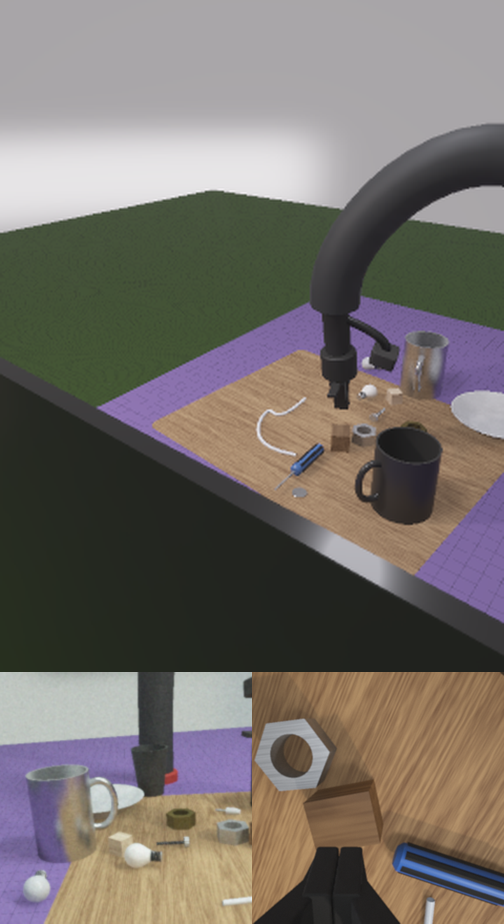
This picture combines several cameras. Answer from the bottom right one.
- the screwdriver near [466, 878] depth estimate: 18 cm
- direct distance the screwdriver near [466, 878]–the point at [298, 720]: 13 cm
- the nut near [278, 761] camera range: 18 cm
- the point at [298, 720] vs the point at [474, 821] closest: the point at [298, 720]
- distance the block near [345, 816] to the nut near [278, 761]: 5 cm
